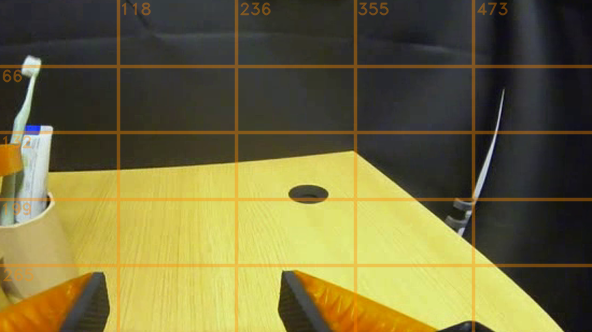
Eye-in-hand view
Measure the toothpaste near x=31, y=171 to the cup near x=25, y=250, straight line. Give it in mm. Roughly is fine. 82 mm
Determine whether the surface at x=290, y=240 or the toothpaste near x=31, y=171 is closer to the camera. I'd say the toothpaste near x=31, y=171.
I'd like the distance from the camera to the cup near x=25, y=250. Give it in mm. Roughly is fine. It's 209 mm away.
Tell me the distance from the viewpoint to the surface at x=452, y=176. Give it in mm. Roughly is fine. Looks like 716 mm.
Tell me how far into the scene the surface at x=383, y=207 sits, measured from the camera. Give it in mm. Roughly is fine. Around 465 mm.
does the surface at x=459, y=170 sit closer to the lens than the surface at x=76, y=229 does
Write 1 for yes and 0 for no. 0
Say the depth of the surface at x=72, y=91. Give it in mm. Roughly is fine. That's 422 mm.
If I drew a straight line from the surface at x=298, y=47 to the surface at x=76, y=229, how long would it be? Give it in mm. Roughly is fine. It's about 428 mm.
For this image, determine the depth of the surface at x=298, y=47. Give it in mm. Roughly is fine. 495 mm from the camera.
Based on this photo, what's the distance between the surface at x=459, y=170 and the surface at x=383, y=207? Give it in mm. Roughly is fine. Around 346 mm, point to point.
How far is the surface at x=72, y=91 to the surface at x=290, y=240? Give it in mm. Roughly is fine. It comes to 391 mm.
